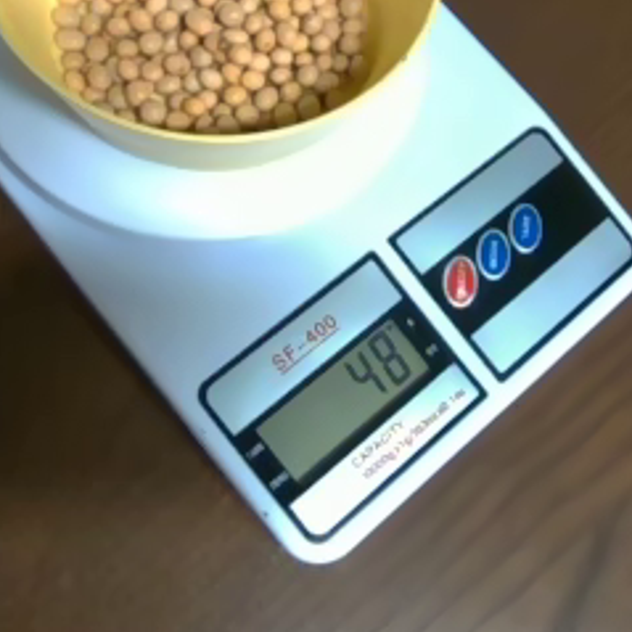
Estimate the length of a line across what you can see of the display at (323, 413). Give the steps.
Actual span: about 5.1 cm
Opposite edges: (275, 453), (411, 343)
Span in pixels = sqrt((411 - 275)^2 + (453 - 343)^2) = 175 px
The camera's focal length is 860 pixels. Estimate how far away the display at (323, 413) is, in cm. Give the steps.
Distance = focal length * actual span / span in pixels = 860 * 5.1 / 175 = 25.1 cm
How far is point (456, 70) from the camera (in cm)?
29.0
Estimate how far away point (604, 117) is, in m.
0.318
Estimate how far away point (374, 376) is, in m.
0.253
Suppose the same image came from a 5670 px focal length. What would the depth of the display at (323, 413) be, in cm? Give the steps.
Distance = focal length * actual span / span in pixels = 5670 * 5.1 / 175 = 165.2 cm
